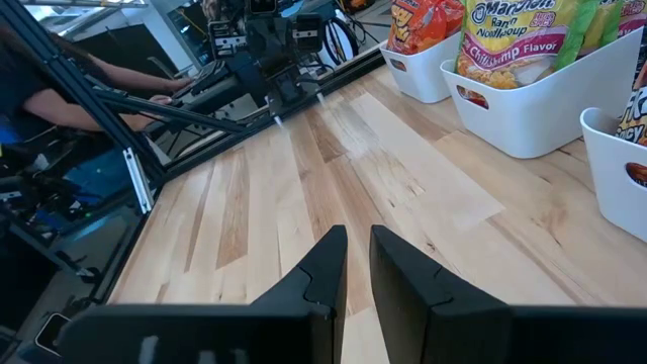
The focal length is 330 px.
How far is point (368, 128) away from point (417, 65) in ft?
0.365

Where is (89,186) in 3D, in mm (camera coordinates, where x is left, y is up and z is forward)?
(586, -7, 797)

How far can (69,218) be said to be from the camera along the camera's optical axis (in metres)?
0.745

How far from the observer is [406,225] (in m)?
0.312

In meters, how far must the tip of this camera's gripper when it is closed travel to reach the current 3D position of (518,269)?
0.182

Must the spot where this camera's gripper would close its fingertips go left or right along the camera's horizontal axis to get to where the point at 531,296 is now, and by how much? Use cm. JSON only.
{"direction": "right", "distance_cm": 12.5}

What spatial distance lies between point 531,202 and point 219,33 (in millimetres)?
492

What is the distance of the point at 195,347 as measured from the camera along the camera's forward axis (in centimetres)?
3.6

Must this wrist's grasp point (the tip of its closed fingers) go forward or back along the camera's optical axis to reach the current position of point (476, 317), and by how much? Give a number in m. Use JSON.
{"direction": "back", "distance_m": 0.065}

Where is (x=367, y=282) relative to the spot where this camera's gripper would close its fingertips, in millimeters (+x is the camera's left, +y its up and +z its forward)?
(-23, -67, 173)

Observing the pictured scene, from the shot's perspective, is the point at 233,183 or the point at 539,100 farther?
the point at 233,183

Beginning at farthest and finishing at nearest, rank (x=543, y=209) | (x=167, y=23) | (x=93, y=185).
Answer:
(x=167, y=23), (x=93, y=185), (x=543, y=209)

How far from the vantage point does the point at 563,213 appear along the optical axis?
0.826 feet

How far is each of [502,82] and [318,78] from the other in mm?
510

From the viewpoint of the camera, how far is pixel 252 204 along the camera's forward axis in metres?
0.470

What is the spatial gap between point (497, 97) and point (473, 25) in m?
0.093

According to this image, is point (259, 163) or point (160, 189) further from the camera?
point (160, 189)

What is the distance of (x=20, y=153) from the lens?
693 mm

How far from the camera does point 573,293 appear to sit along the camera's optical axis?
8.13 inches

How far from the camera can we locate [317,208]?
0.395 metres

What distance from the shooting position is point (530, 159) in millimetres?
311

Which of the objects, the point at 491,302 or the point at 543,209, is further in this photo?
the point at 543,209

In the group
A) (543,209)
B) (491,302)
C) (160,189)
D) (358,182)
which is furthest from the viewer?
(160,189)

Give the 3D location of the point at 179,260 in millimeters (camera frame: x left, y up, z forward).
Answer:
(199, -103, 437)

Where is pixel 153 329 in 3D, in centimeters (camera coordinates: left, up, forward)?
(1.9, -1.6, 3.5)

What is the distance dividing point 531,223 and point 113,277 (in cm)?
53.2

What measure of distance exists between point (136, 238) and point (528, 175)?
1.874ft
